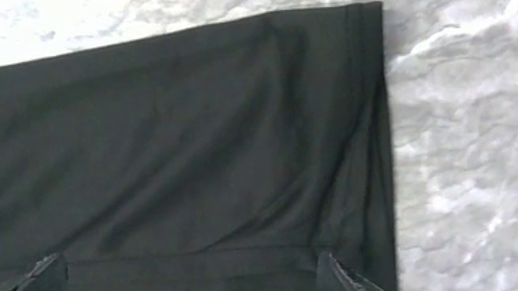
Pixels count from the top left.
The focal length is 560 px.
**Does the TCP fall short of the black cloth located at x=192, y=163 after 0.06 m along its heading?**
Yep

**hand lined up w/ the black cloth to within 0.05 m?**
Nope

